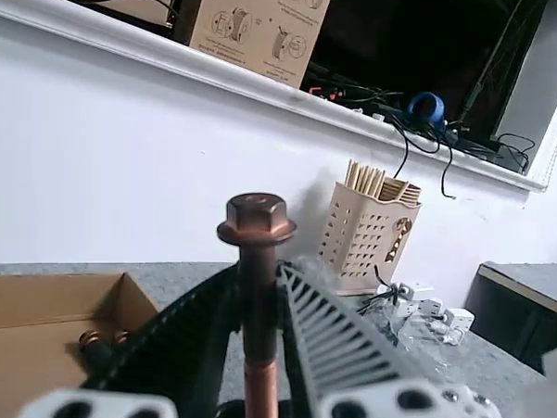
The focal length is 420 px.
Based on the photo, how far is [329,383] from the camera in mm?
84

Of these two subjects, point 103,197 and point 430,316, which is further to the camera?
point 430,316

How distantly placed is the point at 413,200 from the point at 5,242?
1.806ft

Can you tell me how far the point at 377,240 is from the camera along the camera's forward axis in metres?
0.636

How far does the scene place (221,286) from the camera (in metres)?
0.118

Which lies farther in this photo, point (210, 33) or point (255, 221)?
point (210, 33)

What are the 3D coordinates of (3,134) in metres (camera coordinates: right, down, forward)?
(-0.260, -0.070, 0.392)

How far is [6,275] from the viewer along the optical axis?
324 millimetres

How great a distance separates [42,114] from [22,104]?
0.019m

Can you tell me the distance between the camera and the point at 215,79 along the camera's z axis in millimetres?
478

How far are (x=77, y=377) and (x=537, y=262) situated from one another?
1.456 metres

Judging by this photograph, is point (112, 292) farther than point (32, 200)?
No

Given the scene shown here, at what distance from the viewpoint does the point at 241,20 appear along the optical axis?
0.509 metres

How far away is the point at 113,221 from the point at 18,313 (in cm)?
16.9

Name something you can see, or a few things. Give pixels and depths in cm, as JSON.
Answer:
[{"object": "white wall", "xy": [87, 172], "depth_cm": 45.3}, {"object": "pale perforated holder", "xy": [369, 228], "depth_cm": 61.3}, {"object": "copper bolt", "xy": [255, 266], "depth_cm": 11.7}, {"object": "printed carton", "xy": [254, 25], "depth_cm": 52.1}]

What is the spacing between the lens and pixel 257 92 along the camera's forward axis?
51.7 cm

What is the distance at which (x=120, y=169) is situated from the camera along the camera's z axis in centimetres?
47.3

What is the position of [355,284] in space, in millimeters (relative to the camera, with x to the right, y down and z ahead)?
(118, 115, 643)
